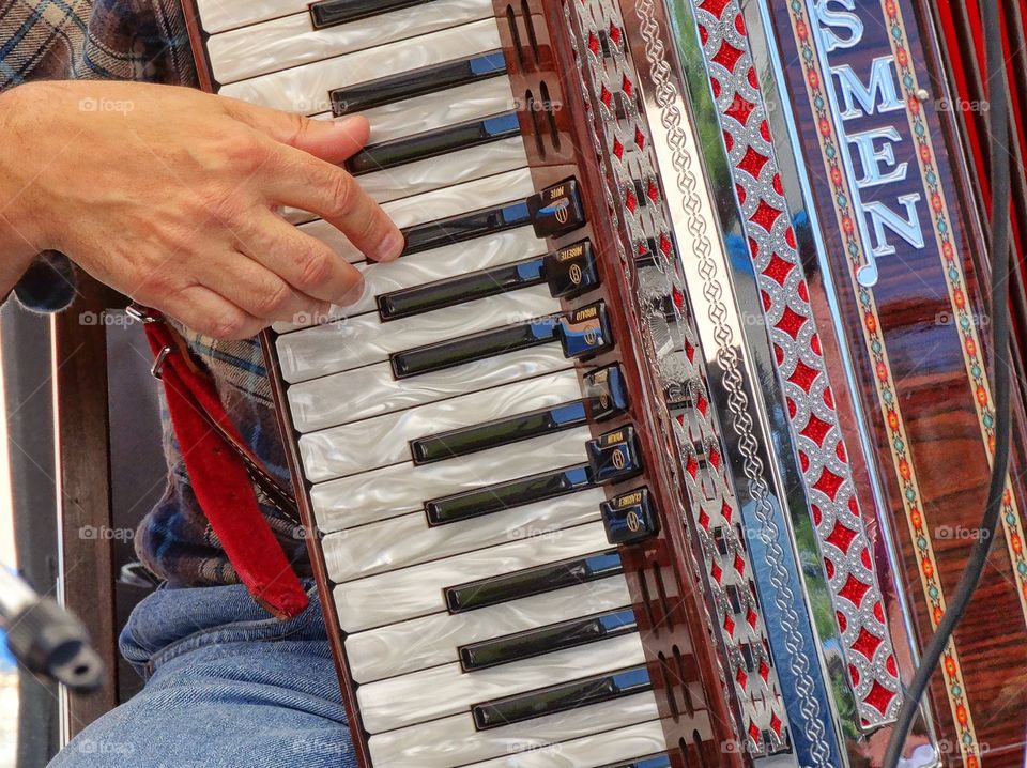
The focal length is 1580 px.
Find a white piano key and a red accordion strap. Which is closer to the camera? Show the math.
White piano key: at (472, 628), depth ≈ 60.7 cm
Red accordion strap: at (223, 478), depth ≈ 67.0 cm
Depths: 60.7 < 67.0
Closer to the camera: white piano key
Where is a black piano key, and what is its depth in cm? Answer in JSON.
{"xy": [561, 696], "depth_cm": 60.3}
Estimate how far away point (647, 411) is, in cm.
58.8
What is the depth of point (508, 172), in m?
0.607
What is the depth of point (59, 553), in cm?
77.8
